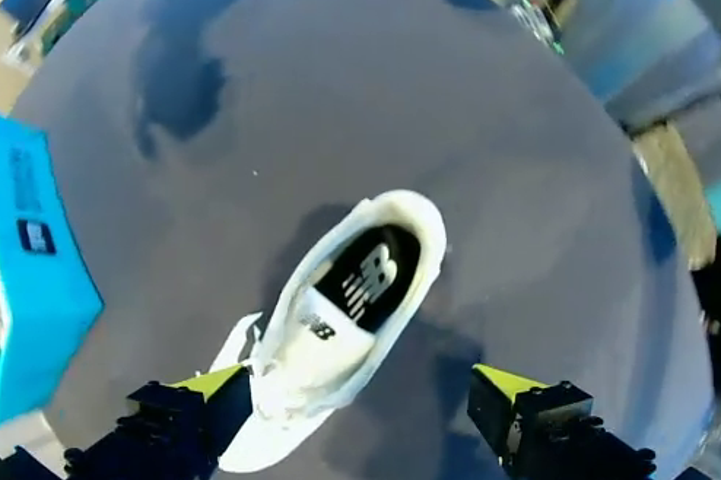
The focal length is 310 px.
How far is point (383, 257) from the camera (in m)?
0.23
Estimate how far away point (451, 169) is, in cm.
28.1
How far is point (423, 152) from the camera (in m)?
0.28
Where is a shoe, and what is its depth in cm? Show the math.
Position in the image: (329, 343)
Edges: (277, 301), (377, 370)
Span in pixels = √((377 - 277)² + (370 - 301)²) = 121 px
True span ≈ 7.4 cm
Depth = focal length × true span / span in pixels = 310 × 7.4 / 121 = 19.0 cm
